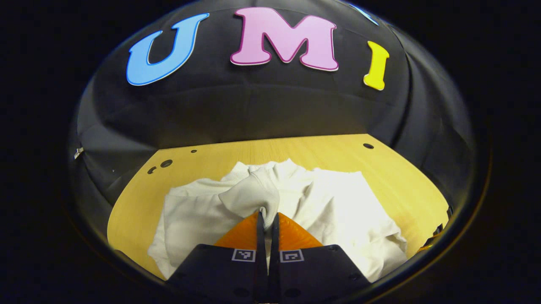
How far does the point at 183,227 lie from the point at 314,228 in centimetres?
21.1

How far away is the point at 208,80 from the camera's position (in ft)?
1.057

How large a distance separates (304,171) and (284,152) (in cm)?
13.7

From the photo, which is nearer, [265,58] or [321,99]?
[265,58]

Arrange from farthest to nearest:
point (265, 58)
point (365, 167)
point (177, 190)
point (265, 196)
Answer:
point (365, 167)
point (265, 58)
point (177, 190)
point (265, 196)

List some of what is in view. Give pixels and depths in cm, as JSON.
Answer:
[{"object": "sleeve cuff", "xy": [269, 218], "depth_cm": 12.1}]

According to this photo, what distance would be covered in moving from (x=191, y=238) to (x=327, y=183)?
0.281 m

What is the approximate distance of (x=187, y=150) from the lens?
48.1 cm

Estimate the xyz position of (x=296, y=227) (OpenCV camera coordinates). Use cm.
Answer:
(2.3, 7.2, 10.1)

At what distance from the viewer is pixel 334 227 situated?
0.517 ft

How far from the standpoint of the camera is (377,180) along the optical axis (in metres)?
0.290

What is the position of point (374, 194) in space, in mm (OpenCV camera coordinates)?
(255, 109, 243)

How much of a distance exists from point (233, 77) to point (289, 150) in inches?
12.91

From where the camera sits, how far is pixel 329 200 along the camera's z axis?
0.217 meters

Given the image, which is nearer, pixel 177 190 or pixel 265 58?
pixel 177 190

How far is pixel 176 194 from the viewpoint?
0.249 m

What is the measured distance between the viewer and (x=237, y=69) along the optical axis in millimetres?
319

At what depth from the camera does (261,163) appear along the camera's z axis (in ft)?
1.307
